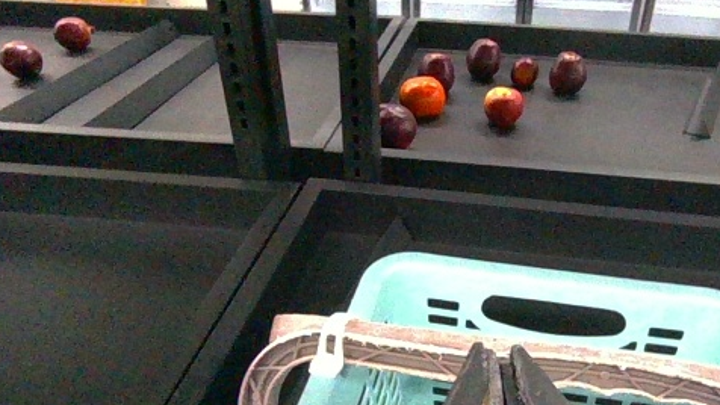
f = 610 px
Determine whether the apple at pixel [504, 105] is narrower than 9.8 centimetres.
Answer:
yes
